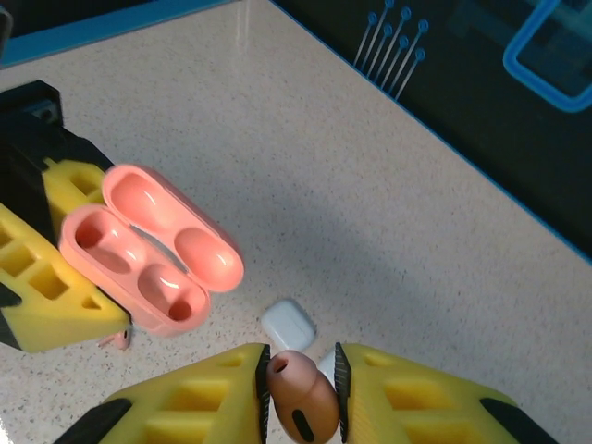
Operator: Tell me whether the pink case at x=165, y=300 is left or right of the salmon earbud in the image.
Robot: left
Operator: I'm curious, is the pink case at x=165, y=300 wider than 3 inches?
Robot: no
Operator: Seen from the camera, does the pink case at x=165, y=300 appear farther or closer than the salmon earbud?
Robot: farther
Operator: With respect to the salmon earbud, does the pink case at x=165, y=300 appear down or up in the frame?
Robot: up
